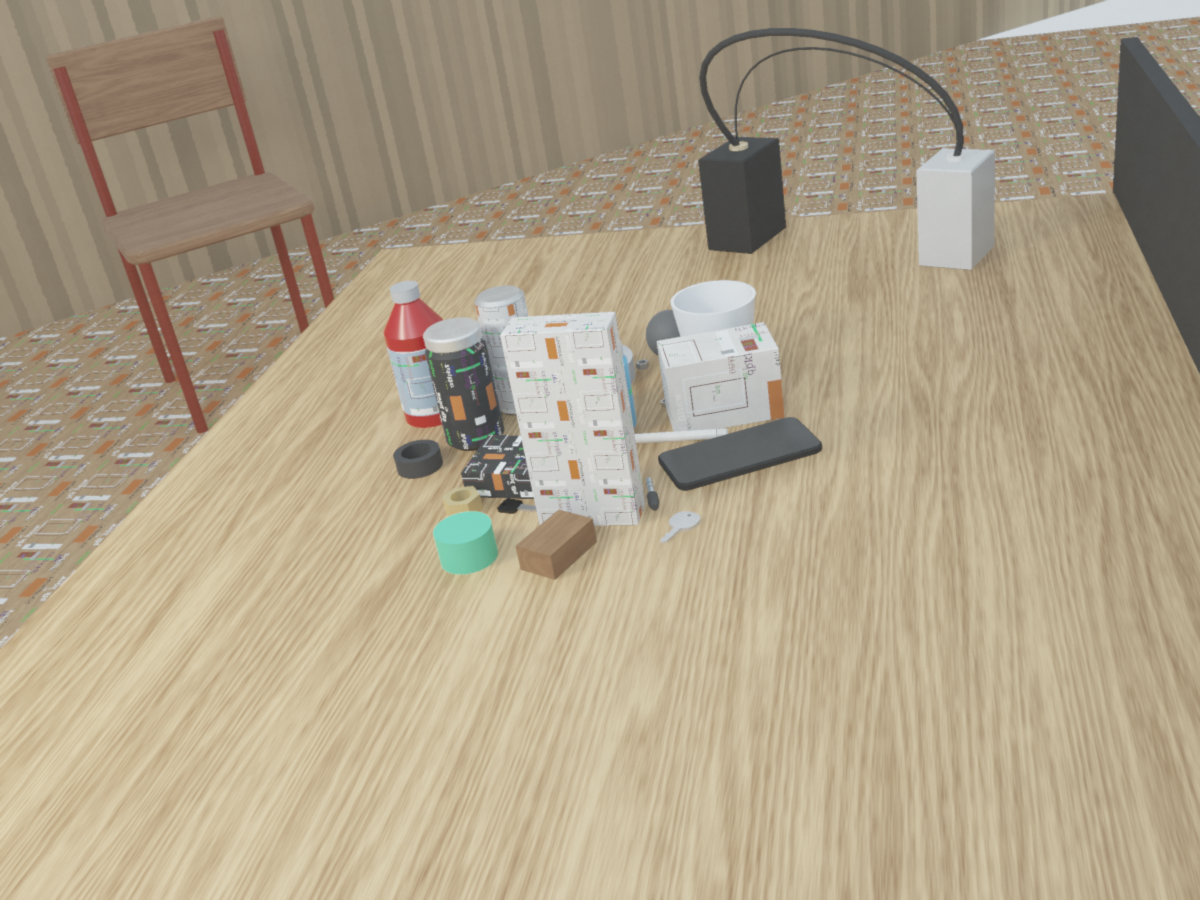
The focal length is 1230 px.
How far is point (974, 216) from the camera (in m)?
1.47
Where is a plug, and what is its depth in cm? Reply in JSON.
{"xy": [652, 495], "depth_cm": 113.0}
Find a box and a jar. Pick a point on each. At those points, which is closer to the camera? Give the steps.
Box: pixel (575, 416), depth ≈ 106.4 cm
Jar: pixel (463, 382), depth ≈ 123.8 cm
Comparison: 106.4 < 123.8
Closer: box
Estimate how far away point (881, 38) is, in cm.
495.8
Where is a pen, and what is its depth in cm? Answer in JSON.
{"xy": [679, 436], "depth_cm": 122.7}
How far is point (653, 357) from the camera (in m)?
1.42
